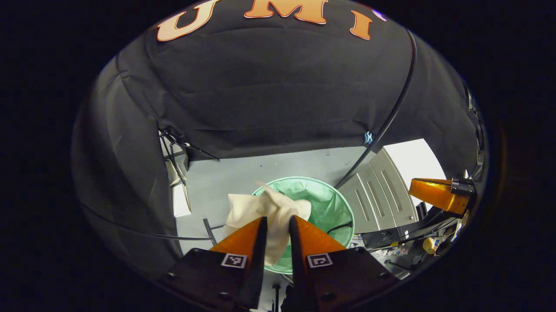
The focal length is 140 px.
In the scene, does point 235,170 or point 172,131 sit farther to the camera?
point 235,170

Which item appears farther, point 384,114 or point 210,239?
point 384,114

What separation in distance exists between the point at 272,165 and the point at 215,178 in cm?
47.8

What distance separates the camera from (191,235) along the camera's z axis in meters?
0.68

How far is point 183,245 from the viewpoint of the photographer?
601 mm

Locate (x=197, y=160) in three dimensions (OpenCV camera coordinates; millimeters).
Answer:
(-711, 23, 1100)

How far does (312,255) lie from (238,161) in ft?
3.66

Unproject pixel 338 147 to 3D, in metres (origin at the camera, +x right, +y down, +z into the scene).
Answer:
(0.625, -0.120, 1.320)

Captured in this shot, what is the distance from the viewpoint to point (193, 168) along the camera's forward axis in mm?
1040

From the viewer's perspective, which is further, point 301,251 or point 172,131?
point 172,131

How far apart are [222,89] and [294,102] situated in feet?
1.43

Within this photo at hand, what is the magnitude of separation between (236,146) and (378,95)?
4.103 feet

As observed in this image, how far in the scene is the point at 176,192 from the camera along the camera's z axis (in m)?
0.84

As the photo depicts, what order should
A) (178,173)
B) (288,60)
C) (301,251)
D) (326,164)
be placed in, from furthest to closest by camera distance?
1. (326,164)
2. (178,173)
3. (288,60)
4. (301,251)

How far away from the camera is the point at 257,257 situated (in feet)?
0.23

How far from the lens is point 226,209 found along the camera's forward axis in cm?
85.9

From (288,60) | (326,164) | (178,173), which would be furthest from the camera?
(326,164)

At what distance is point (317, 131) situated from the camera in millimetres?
1071

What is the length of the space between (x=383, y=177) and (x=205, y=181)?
1.17 metres

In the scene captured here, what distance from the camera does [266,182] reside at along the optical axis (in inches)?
40.70

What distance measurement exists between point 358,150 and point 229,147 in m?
1.29

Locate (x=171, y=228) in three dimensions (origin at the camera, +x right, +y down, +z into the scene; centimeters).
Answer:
(-72.4, 54.8, 62.1)

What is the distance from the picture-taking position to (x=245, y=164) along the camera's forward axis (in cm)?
111.9
